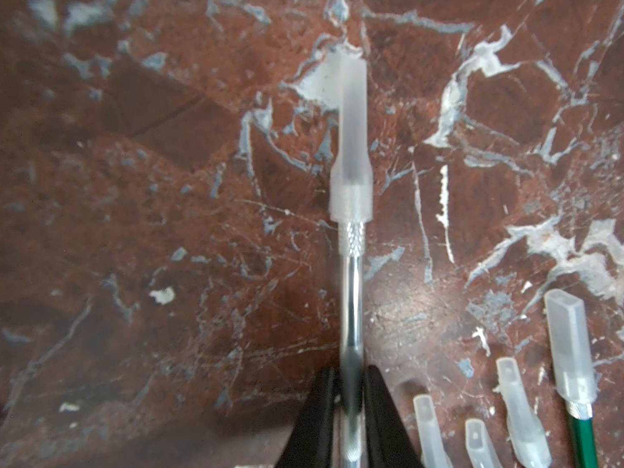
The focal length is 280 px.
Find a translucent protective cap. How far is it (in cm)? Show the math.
Location: (574, 371)
Edges: (561, 290), (578, 403)
Size in the image = √((578 − 561)² + (403 − 290)²) = 114 px
Real size ≈ 4.1 cm
Depth = focal length × real size / size in the image = 280 × 4.1 / 114 = 10.1 cm
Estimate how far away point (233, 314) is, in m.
0.088
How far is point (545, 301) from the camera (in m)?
0.105
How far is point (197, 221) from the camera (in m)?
0.082
